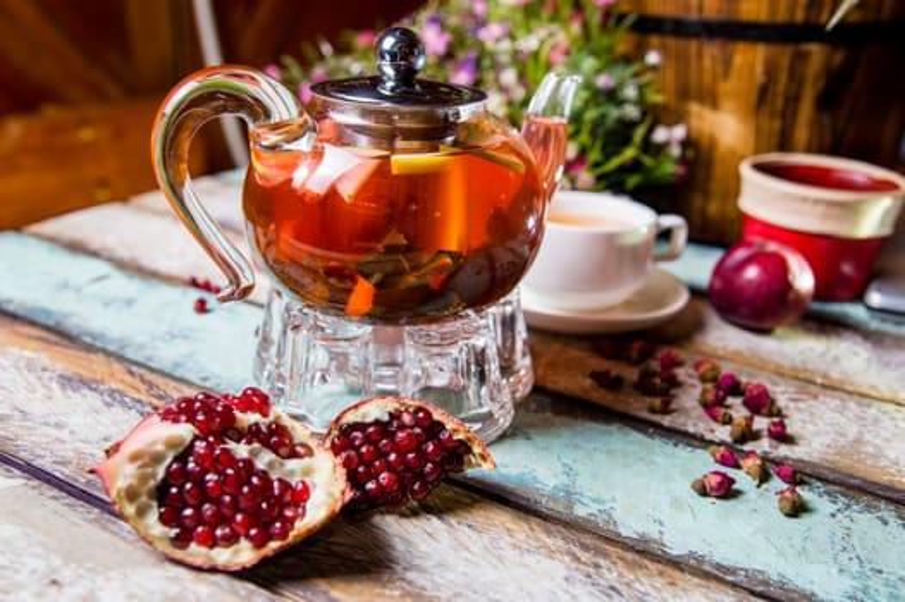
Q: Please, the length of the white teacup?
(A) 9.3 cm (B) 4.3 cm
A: (A)
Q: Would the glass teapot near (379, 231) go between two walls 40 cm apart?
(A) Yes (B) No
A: (A)
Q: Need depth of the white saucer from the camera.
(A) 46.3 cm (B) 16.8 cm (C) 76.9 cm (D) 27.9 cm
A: (C)
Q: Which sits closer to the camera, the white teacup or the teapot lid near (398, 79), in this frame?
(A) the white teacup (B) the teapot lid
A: (B)
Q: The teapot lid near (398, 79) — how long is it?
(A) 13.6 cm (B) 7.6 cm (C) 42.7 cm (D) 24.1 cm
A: (B)
